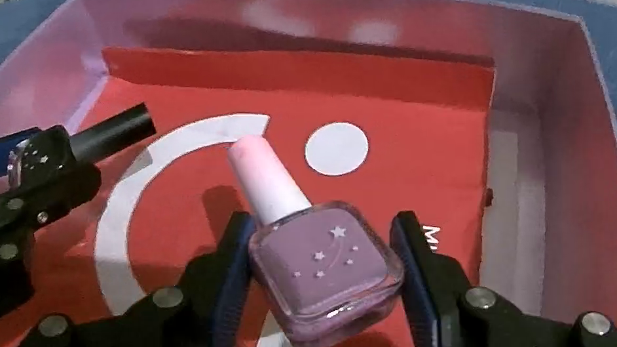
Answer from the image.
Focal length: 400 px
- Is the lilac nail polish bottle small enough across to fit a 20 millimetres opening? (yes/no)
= No
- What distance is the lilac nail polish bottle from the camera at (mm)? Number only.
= 97
